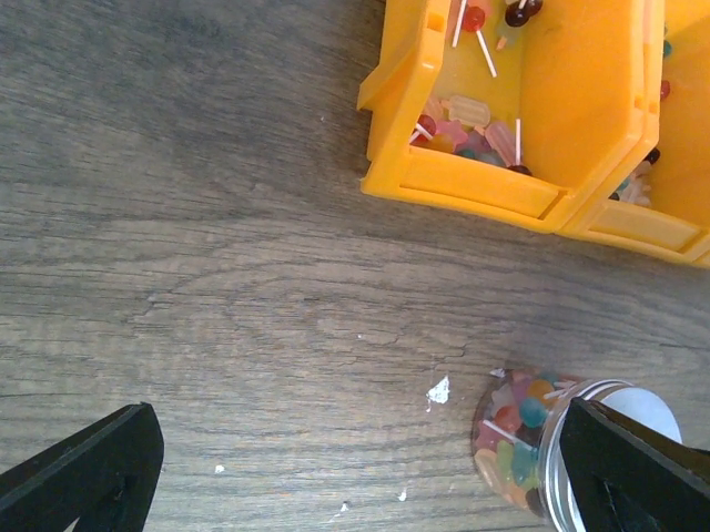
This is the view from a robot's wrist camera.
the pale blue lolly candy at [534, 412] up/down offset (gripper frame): 9.3 centimeters down.
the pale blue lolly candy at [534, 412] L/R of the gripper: Right.
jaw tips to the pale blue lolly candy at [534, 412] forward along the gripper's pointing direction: 10.4 centimeters.
